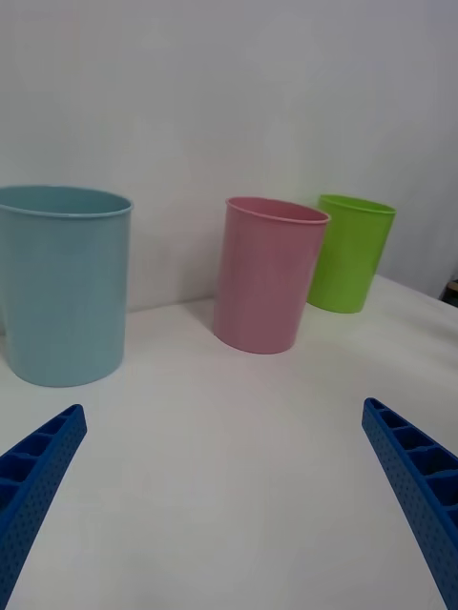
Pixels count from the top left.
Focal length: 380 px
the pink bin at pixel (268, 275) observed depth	0.510 m
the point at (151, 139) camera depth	0.533 m
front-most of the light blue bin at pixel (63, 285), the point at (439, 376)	the light blue bin at pixel (63, 285)
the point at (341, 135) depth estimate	0.752 m
